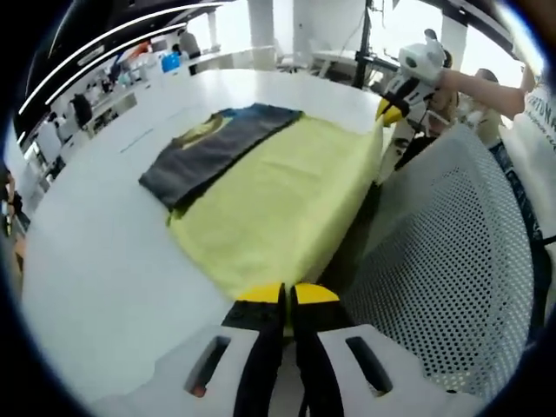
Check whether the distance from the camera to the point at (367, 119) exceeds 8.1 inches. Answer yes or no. yes
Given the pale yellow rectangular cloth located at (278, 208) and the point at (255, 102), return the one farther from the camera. the point at (255, 102)
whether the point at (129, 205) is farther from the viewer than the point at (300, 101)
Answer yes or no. no
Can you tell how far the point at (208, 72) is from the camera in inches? 34 inches
